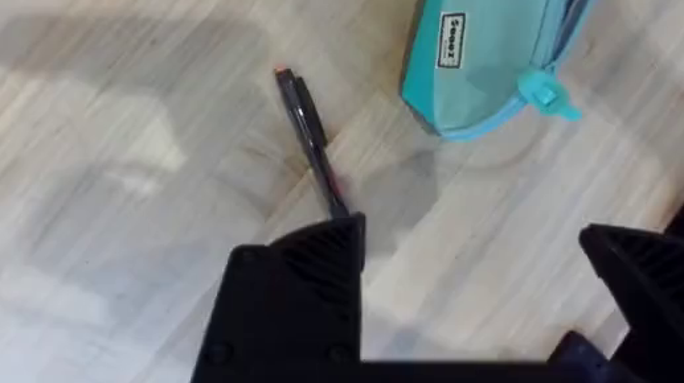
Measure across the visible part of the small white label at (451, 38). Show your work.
True size ≈ 3.3 cm
Opposite edges: (449, 68), (454, 13)
Size in pixels = √((454 − 449)² + (68 − 13)²) = 55 px
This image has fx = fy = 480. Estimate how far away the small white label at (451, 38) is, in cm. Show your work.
Distance = focal length × true size / size in pixels = 480 × 3.3 / 55 = 28.8 cm
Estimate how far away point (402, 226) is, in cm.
35.4
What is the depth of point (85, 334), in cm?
28.1
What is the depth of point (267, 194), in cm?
31.2
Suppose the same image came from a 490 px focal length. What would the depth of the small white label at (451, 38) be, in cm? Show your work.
Distance = focal length × true size / size in pixels = 490 × 3.3 / 55 = 29.4 cm
